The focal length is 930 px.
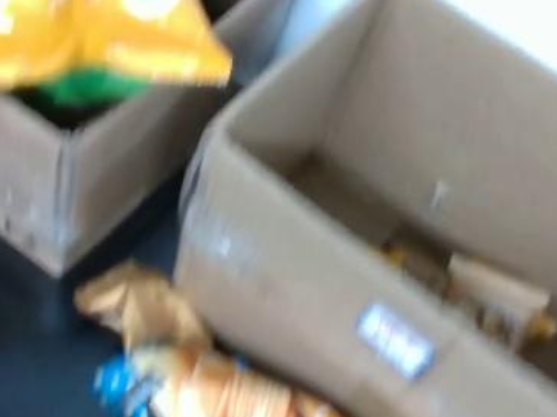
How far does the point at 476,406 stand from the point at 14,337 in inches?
11.05

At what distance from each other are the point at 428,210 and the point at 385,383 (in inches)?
7.76

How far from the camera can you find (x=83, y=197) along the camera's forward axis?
0.525 metres

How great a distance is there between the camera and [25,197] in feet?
1.756

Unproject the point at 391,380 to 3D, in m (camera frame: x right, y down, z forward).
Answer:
(0.060, 0.092, 0.493)

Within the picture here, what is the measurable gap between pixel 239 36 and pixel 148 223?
14.4 centimetres

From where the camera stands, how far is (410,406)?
0.500 meters

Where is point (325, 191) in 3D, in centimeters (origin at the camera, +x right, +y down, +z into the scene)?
(3.4, -1.2, 68.2)

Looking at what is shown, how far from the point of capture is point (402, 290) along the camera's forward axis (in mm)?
442

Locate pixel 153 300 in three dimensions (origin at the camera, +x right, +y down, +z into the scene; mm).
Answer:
(-78, 57, 575)

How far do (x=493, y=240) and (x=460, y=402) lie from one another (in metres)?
0.207

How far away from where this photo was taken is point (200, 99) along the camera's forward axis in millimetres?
585

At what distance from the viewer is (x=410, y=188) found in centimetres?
66.3

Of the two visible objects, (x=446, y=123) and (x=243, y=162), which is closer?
(x=243, y=162)

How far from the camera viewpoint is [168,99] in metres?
0.532

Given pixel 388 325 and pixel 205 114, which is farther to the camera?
pixel 205 114

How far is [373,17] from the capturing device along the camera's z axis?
22.68 inches

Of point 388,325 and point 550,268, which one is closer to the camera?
point 388,325

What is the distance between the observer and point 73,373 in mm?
565

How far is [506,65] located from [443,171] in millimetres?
104

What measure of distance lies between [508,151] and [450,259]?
11.4 centimetres
